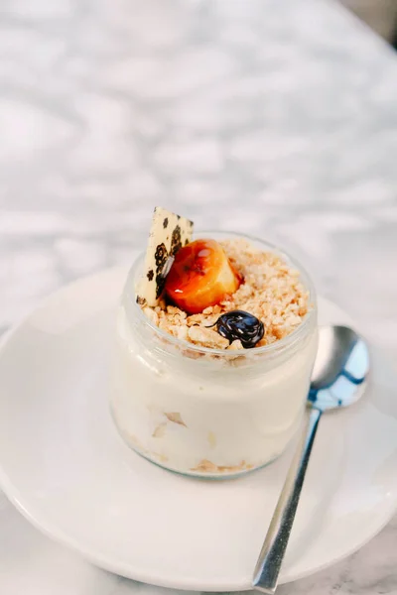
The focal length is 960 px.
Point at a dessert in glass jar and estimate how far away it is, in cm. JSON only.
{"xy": [212, 351], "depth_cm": 32.3}
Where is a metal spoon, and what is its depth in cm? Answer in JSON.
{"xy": [322, 398], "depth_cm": 38.7}
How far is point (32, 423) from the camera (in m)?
0.359
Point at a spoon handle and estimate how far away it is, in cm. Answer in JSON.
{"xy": [284, 513], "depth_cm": 33.2}
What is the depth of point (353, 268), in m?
0.497
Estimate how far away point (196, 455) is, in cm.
34.4
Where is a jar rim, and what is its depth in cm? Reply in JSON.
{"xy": [233, 353], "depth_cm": 32.3}
